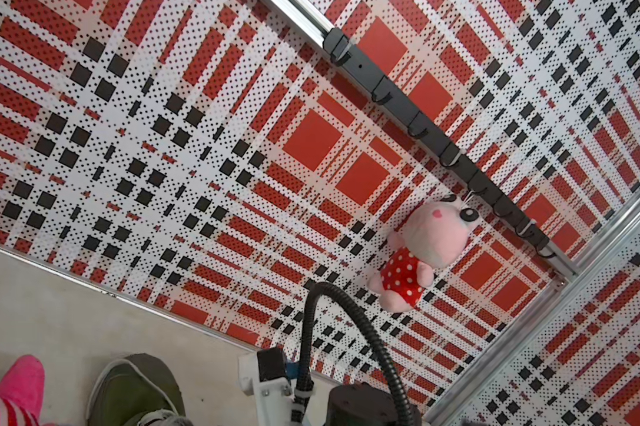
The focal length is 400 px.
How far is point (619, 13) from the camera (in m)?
0.623
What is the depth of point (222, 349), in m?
0.641
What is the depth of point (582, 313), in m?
0.834
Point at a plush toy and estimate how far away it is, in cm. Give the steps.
Pixel: (427, 246)
Endpoints: (398, 231), (439, 268)
Span in pixels = √((439 − 398)² + (268 − 231)²) = 55 px
Actual span ≈ 8.7 cm
Depth = focal length × actual span / span in pixels = 400 × 8.7 / 55 = 63.3 cm
